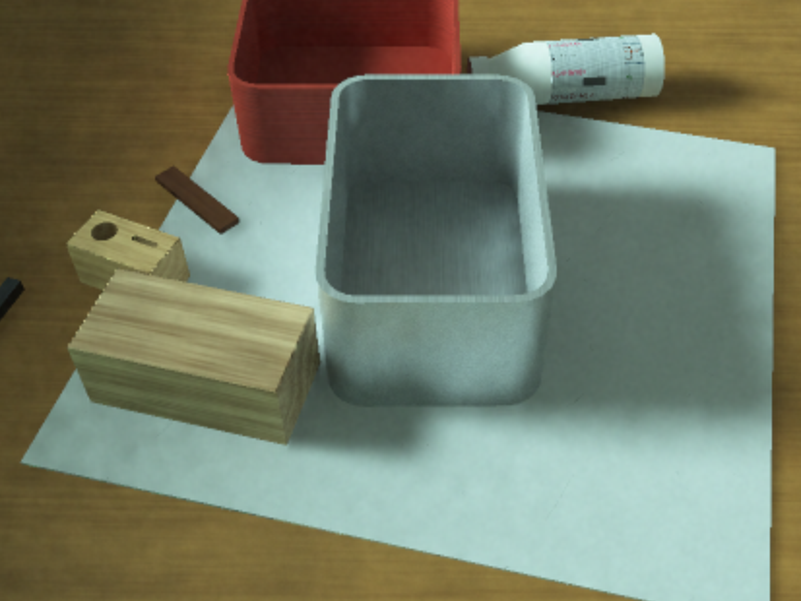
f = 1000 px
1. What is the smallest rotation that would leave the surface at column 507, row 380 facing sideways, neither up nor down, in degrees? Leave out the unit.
0
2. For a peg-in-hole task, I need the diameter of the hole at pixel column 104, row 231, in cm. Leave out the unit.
1.6
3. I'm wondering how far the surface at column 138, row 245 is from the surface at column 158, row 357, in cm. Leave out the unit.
10.4
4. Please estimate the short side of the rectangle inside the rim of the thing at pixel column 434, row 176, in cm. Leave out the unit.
11.6
